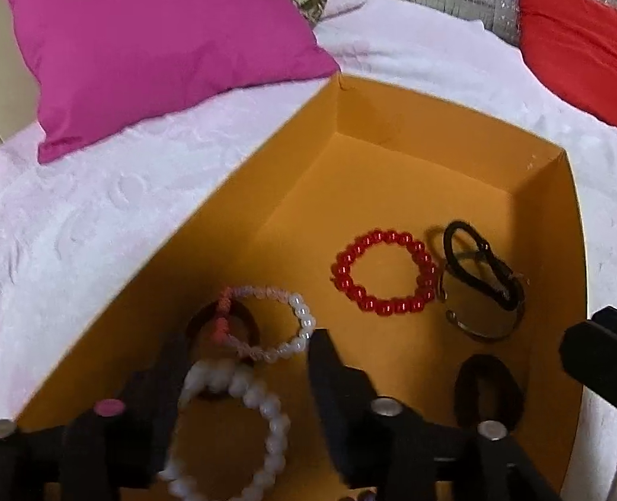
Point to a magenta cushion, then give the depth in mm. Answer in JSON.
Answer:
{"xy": [150, 23], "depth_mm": 298}

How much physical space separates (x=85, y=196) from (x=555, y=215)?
0.366 metres

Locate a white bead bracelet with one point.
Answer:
[227,444]

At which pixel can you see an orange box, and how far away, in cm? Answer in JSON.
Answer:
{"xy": [245, 172], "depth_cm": 19.5}

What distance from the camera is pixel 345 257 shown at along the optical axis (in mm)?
216

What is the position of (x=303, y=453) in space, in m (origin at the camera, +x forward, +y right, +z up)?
(0.149, 0.001, -0.093)

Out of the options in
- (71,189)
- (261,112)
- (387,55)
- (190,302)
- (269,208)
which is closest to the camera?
(190,302)

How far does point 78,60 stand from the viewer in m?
0.268

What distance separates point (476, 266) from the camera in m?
0.223

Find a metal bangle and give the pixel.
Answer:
[482, 296]

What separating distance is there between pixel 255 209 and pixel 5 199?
10.14 inches

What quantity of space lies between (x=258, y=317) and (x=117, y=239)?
0.123 metres

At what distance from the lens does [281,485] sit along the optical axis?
13.8cm

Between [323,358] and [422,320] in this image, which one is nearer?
[323,358]

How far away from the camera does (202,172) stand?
287 millimetres

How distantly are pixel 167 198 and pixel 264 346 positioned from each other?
0.149 metres

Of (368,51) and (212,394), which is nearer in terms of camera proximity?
(212,394)

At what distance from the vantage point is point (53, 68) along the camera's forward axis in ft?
0.862

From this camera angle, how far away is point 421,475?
5.9cm

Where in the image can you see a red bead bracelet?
(384, 272)

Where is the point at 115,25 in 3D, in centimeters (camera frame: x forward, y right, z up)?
(27.9, -18.5, 23.2)

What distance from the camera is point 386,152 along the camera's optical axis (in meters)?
0.302
